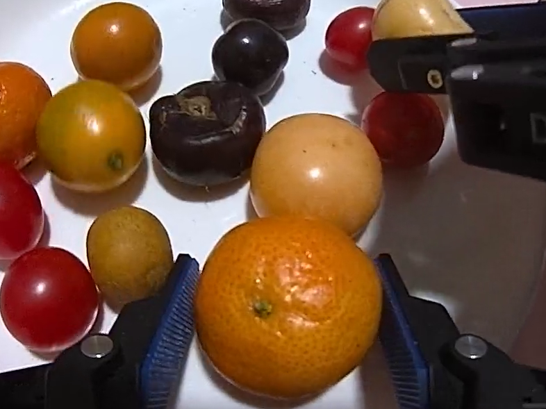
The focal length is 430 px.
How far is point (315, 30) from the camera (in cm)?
20.2
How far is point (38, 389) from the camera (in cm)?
6.6
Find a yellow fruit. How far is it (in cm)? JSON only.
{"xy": [128, 246], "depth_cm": 10.7}
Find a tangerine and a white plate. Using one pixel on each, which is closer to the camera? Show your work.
Tangerine: pixel (287, 309), depth ≈ 8.6 cm
White plate: pixel (464, 234), depth ≈ 14.0 cm
Compare the depths: 8.6 < 14.0
Answer: tangerine
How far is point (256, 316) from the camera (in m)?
0.09
